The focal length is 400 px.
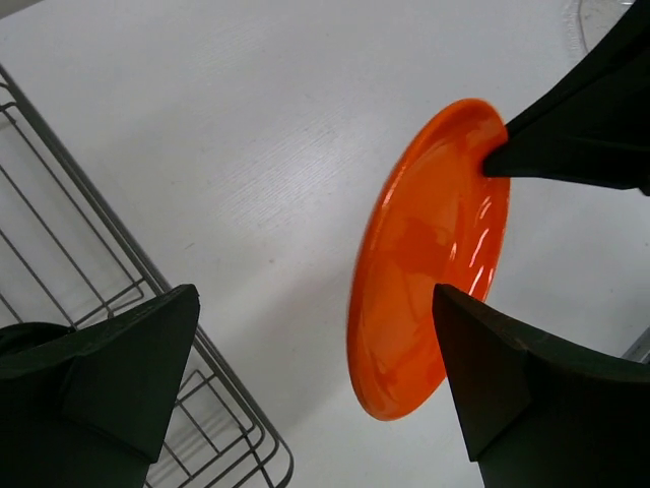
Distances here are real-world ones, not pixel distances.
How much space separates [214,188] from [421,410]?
1.059 ft

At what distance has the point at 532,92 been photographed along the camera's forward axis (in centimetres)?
50.6

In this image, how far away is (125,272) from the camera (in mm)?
372

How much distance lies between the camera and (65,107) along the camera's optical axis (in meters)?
0.373

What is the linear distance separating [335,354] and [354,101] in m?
0.278

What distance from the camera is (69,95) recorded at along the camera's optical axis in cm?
37.4

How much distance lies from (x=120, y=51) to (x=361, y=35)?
0.844 ft

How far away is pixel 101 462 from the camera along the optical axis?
8.8 centimetres

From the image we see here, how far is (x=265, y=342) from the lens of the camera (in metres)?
0.399

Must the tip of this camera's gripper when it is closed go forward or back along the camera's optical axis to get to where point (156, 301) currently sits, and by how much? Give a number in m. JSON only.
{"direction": "back", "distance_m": 0.026}

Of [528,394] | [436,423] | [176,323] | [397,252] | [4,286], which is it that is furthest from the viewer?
[436,423]

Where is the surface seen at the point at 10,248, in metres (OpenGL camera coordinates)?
(-0.283, 0.001, -0.350)

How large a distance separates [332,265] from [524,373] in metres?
0.344

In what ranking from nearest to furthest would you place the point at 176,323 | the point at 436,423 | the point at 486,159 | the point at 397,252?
the point at 176,323
the point at 397,252
the point at 486,159
the point at 436,423

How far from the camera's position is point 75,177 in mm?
367

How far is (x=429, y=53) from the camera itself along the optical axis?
474mm

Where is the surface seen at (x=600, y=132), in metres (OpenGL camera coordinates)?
(0.131, 0.056, -0.189)

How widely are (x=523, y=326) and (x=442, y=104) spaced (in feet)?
1.411

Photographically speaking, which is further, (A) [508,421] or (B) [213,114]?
(B) [213,114]

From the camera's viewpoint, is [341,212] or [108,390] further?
[341,212]

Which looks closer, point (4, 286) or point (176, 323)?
point (176, 323)

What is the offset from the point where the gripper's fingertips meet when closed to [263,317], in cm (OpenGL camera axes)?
(-5.9, -5.2, -25.1)

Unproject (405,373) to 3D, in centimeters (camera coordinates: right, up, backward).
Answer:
(3.8, -6.0, -19.2)

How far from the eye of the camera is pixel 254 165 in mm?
411

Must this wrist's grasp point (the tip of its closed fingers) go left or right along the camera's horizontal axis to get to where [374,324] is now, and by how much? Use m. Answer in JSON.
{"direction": "right", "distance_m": 0.026}

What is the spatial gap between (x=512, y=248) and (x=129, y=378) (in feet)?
1.535

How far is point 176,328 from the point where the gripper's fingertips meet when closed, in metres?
0.049
